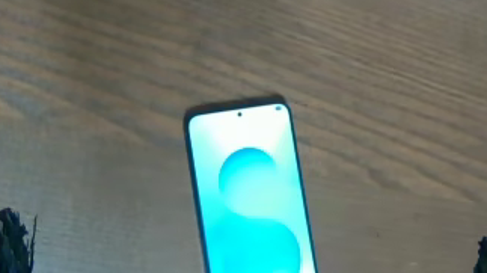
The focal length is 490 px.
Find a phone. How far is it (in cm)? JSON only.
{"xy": [240, 133], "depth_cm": 32.6}
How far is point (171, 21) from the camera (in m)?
0.330
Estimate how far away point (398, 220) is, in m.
0.371
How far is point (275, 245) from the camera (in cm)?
32.3
